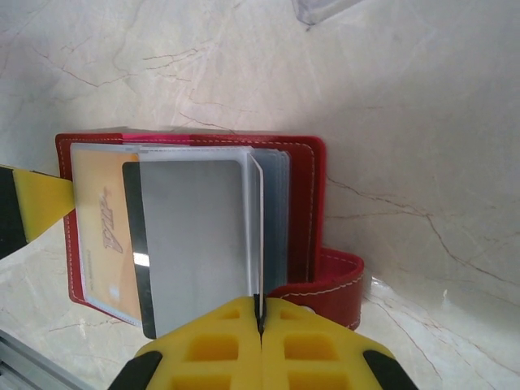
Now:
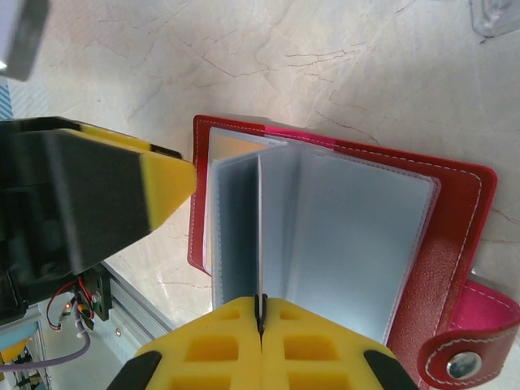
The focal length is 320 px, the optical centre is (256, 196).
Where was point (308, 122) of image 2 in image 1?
[173, 125]
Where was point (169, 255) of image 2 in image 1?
[58, 295]
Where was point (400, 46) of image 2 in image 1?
[243, 40]
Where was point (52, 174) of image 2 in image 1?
out of view
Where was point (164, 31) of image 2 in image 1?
[17, 43]
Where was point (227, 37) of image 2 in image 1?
[84, 45]
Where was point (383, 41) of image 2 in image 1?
[228, 35]
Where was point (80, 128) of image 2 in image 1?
out of view
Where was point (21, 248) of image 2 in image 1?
out of view
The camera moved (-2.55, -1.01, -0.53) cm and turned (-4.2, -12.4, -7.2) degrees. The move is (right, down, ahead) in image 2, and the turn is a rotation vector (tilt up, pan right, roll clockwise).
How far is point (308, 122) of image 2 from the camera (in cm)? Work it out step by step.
In image 1: (173, 125)
Lens distortion: small
Corrected for the turn = (173, 125) rotated by (4.2, 12.4, 7.2) degrees = (254, 97)
Disparity in x = 254 - 308 = -54 px
Pixels from centre = 254 - 256 = -2 px
Depth = (focal length × move right - pixels from centre × move ahead) / disparity = (320 × (-2.55) - (-2) × (-0.53)) / (-54) = (-816 - 1.06) / (-54) = -817.06 / (-54) = 15.1 cm
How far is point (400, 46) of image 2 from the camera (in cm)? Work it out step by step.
In image 1: (243, 40)
Lens distortion: small
Corrected for the turn = (243, 40) rotated by (4.2, 12.4, 7.2) degrees = (336, 10)
Disparity in x = 336 - 400 = -64 px
Pixels from centre = 336 - 256 = 80 px
Depth = (focal length × move right - pixels from centre × move ahead) / disparity = (320 × (-2.55) - 80 × (-0.53)) / (-64) = (-816 - (-42.4)) / (-64) = -773.6 / (-64) = 12.1 cm
